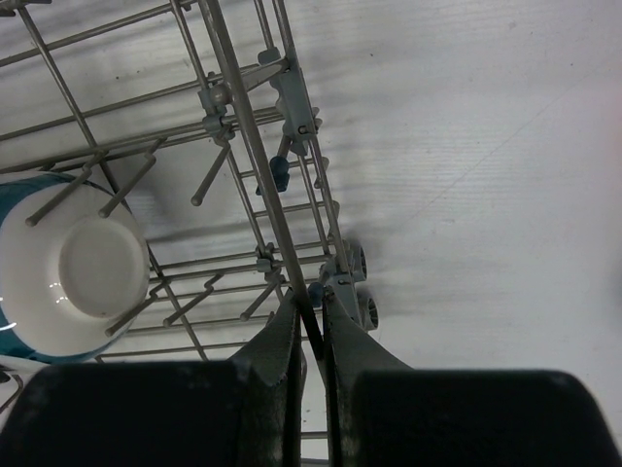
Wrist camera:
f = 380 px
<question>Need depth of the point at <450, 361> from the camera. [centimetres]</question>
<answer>roughly 33.6 cm</answer>
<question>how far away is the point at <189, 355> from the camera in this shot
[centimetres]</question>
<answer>roughly 36.7 cm</answer>
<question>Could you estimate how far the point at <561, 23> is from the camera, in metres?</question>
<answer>roughly 0.203 m</answer>
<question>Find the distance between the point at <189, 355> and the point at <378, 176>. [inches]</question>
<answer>roughly 9.9 in</answer>
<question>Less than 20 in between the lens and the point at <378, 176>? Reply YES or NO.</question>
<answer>YES</answer>
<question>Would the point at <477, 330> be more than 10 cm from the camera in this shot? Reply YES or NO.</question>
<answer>YES</answer>
